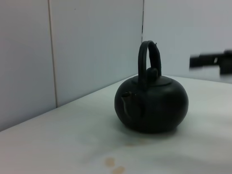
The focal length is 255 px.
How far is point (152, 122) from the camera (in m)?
0.405
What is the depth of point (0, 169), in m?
0.358
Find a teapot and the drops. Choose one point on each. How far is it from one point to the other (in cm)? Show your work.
Teapot: at (151, 103), depth ≈ 39.8 cm
Drops: at (117, 170), depth ≈ 35.0 cm
Offset in the image plane ≈ 10.7 cm
Depth offset = 39.8 - 35.0 = 4.8 cm
Straight-line distance = sqrt(offset in the image plane^2 + depth offset^2) = sqrt(10.7^2 + 4.8^2) = 11.7 cm
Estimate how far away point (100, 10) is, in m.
0.639
